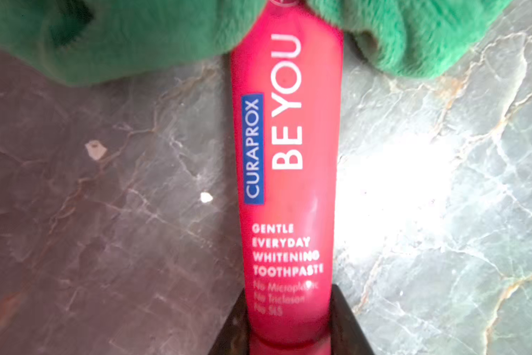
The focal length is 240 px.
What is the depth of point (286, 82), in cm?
7.4
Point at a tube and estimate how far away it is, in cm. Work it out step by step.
Position in the image: (285, 172)
Edge pixels: (237, 179), (336, 183)
Apparent size = sqrt((336 - 237)^2 + (183 - 179)^2) = 99 px
True size: about 3.2 cm
Distance from the camera = focal length * true size / apparent size = 240 * 3.2 / 99 = 7.8 cm
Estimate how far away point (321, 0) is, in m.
0.07
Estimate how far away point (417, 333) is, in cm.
10.6
